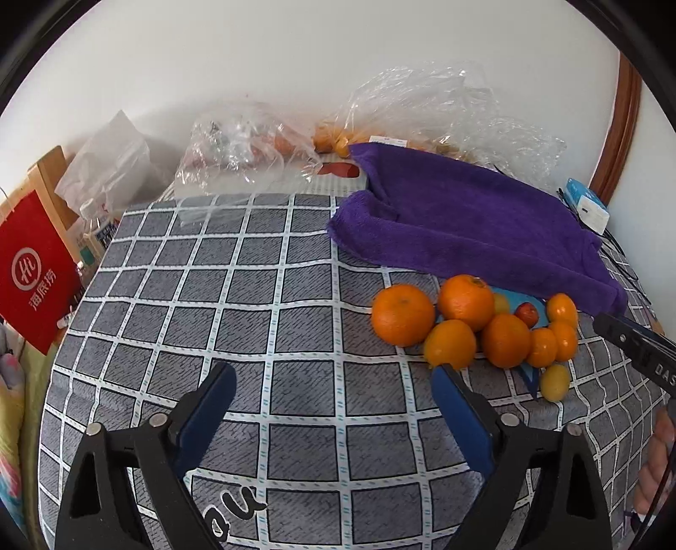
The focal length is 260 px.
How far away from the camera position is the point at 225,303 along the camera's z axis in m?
0.170

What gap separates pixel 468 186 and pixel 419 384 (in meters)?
0.306

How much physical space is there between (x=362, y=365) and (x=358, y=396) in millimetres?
20

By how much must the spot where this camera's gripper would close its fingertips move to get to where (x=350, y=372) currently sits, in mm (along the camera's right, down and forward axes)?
(9, 10, 10)

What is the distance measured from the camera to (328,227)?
0.677 feet

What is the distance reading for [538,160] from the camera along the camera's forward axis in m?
0.330

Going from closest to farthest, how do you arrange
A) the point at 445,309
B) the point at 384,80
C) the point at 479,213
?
the point at 445,309
the point at 479,213
the point at 384,80

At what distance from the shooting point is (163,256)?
0.197 metres

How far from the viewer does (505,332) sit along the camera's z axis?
0.458ft

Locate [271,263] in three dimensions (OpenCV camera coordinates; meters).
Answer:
(-0.049, -0.023, 0.197)

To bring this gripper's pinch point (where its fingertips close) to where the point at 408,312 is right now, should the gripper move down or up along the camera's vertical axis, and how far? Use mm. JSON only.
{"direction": "up", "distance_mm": 24}

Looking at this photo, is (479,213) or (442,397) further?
(479,213)

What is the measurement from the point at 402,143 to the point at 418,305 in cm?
30.1

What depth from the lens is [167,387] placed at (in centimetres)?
12.4

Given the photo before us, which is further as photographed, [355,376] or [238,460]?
[355,376]

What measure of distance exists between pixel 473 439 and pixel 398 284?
0.109 metres

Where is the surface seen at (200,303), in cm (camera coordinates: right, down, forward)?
(-9.6, 0.7, 16.9)

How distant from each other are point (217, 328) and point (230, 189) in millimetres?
172

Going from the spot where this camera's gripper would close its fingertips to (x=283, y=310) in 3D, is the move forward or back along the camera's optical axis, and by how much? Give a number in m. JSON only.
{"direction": "forward", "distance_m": 0.037}

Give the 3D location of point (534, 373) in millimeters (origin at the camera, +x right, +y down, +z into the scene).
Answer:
(146, 58, 140)

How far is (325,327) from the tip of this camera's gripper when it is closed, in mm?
32

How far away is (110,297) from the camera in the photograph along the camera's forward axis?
162 mm

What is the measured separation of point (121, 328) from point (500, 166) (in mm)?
526

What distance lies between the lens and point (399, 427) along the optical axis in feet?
0.397

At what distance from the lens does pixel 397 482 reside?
10.0 cm

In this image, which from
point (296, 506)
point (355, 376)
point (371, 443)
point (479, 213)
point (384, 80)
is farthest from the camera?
point (384, 80)
